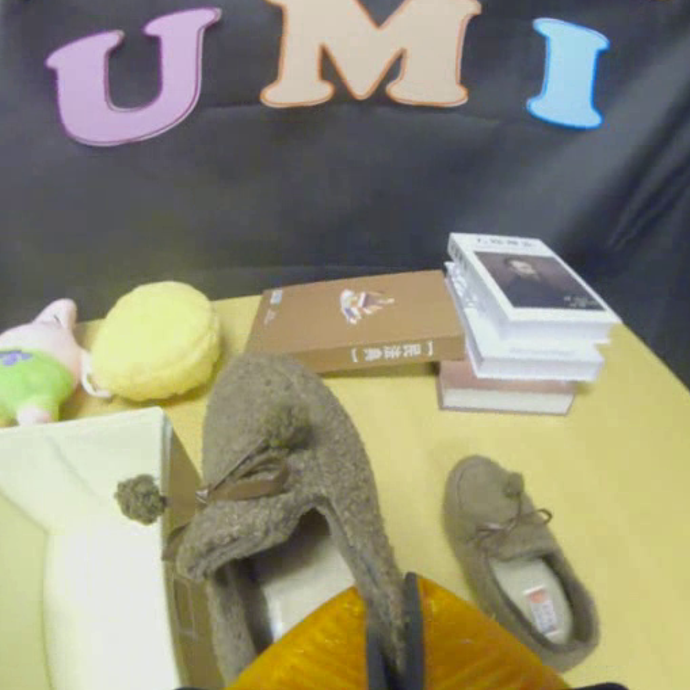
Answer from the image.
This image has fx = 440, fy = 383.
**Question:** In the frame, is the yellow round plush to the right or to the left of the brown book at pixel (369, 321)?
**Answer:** Left.

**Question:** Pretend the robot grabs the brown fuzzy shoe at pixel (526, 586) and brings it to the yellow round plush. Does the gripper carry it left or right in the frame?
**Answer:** Left.

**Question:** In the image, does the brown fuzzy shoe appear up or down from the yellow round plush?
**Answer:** Down.

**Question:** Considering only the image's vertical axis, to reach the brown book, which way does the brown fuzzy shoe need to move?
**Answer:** Up.

